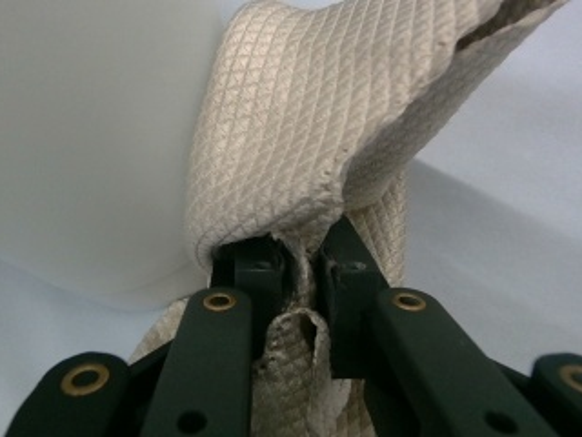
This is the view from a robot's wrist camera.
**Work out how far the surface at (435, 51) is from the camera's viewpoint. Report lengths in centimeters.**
about 7.5 cm

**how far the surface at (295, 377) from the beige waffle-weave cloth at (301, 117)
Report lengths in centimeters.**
about 5.4 cm

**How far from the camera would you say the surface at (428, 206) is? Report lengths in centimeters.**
about 16.5 cm

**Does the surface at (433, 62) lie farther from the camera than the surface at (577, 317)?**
no

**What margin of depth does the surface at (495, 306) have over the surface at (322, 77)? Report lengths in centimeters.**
about 6.2 cm

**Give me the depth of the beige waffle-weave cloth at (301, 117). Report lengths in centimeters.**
about 8.4 cm

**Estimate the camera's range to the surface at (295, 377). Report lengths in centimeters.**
about 8.2 cm

